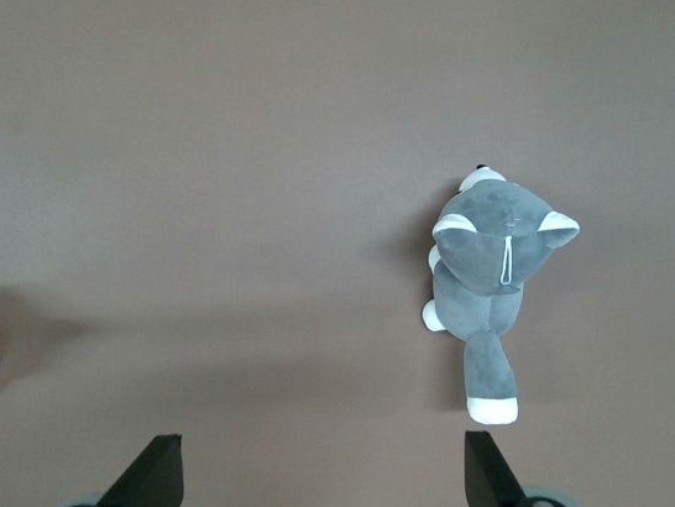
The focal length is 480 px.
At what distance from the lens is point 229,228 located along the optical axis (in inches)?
23.78

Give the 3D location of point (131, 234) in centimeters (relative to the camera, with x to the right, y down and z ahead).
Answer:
(-25.7, -2.4, 60.6)

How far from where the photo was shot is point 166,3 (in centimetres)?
59.6

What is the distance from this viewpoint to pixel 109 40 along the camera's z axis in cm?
59.9

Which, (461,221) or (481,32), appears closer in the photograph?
(461,221)

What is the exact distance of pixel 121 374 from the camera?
2.011 feet

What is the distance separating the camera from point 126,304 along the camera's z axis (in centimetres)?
61.0

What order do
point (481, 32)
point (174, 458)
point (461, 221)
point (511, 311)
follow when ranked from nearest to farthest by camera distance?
point (174, 458) < point (461, 221) < point (511, 311) < point (481, 32)

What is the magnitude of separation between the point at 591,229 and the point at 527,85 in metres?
0.198

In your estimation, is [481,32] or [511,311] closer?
[511,311]

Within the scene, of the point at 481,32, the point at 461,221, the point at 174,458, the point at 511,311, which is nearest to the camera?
the point at 174,458

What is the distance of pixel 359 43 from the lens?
0.593 metres

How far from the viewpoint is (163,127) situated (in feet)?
1.972

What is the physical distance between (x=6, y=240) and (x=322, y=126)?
1.374ft

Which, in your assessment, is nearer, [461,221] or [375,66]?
[461,221]

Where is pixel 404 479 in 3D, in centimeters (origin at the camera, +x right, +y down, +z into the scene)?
(8.8, 29.5, 61.2)

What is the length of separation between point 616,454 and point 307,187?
53.2cm

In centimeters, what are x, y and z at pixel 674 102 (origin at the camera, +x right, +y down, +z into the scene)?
(42.6, -19.2, 58.8)

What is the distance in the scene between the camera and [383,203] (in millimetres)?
600

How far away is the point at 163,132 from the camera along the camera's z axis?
601mm

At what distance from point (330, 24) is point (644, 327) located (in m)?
0.554

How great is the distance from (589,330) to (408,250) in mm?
257

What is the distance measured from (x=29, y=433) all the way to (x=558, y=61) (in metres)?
0.821
